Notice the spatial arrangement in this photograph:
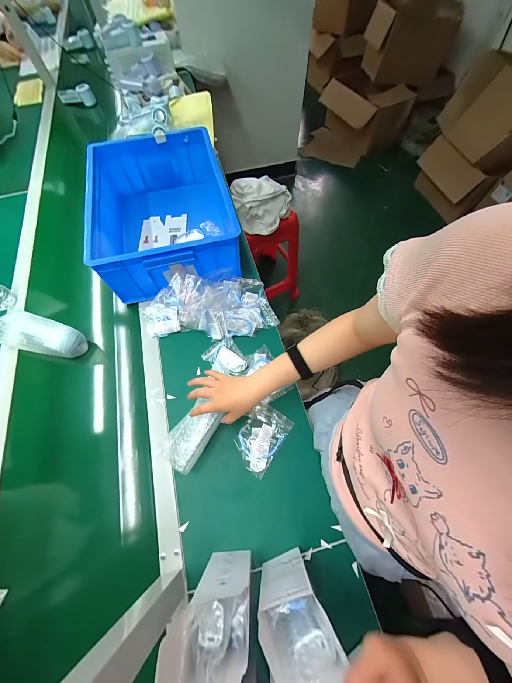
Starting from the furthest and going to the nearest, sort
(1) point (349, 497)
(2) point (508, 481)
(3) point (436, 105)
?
(3) point (436, 105), (1) point (349, 497), (2) point (508, 481)

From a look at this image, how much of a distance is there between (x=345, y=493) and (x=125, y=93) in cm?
154.9

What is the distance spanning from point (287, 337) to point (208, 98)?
3.403 feet

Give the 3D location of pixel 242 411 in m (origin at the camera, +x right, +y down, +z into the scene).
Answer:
(-0.023, 0.123, 0.455)

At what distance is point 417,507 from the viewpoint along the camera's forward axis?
0.208 m

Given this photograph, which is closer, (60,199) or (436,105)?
(60,199)

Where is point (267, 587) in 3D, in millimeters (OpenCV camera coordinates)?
(17, 353, 369)

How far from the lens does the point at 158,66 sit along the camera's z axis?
1057 mm

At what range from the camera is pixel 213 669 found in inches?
10.94

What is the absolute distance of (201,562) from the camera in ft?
1.501

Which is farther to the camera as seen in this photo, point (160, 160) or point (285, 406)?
point (160, 160)

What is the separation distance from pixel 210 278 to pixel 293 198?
5.302ft

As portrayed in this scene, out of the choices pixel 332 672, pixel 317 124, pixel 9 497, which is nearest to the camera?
pixel 332 672

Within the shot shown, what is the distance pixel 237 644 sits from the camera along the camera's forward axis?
31.4 centimetres

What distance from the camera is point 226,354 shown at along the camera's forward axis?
61.1 cm

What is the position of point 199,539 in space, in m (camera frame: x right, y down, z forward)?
(-0.104, 0.364, 0.473)

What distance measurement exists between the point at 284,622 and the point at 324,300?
6.908 feet

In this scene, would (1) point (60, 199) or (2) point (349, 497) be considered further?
(1) point (60, 199)

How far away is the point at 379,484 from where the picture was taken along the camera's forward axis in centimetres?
28.8

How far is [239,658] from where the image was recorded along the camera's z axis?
0.977 feet

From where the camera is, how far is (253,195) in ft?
3.290

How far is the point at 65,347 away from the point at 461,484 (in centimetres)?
71.0

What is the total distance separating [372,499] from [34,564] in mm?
670
